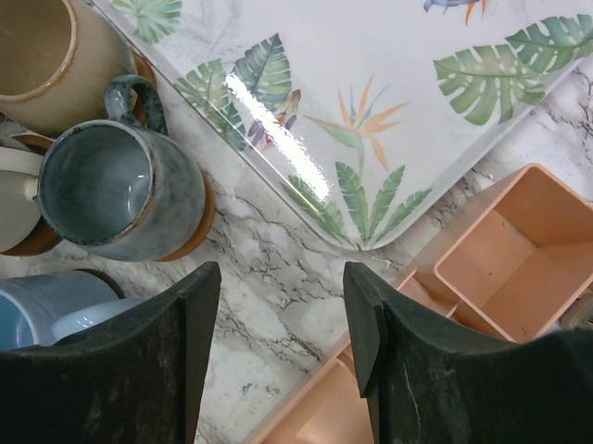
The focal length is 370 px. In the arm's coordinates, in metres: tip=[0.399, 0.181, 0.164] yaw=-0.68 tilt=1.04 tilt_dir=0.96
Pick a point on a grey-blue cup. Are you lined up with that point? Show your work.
Grey-blue cup: at (122, 196)
Spot straight below the gripper: (308, 274)
Offset right in the image ≈ -0.150 m
Offset up in the image ≈ 0.064 m
Image right, in the arm's axes = (cos(yaw), sin(yaw)) = (cos(-0.68), sin(-0.68)) = (0.778, -0.629)
Image up, in the arm's axes = (-sin(yaw), cos(yaw)) = (0.629, 0.778)
Move = offset right · image right + offset up · image up = -0.150 · (0.778, -0.629) + 0.064 · (0.629, 0.778) = (-0.076, 0.144) m
Target = tip + move = (0.399, 0.181) + (-0.076, 0.144) = (0.323, 0.325) m
Length of the move = √((-0.076)² + 0.144²) = 0.163 m
Lined up (within 0.02 m)? 0.163 ≥ 0.02, so no
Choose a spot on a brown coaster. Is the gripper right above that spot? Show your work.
Brown coaster: at (205, 227)
Spot straight below the gripper: (308, 274)
Offset right in the image ≈ -0.083 m
Offset up in the image ≈ 0.039 m
Image right, in the arm's axes = (cos(yaw), sin(yaw)) = (cos(-0.68), sin(-0.68)) = (0.778, -0.629)
Image up, in the arm's axes = (-sin(yaw), cos(yaw)) = (0.629, 0.778)
Move = offset right · image right + offset up · image up = -0.083 · (0.778, -0.629) + 0.039 · (0.629, 0.778) = (-0.040, 0.083) m
Target = tip + move = (0.399, 0.181) + (-0.040, 0.083) = (0.359, 0.264) m
Length of the move = √((-0.040)² + 0.083²) = 0.092 m
Lined up (within 0.02 m)? 0.092 ≥ 0.02, so no
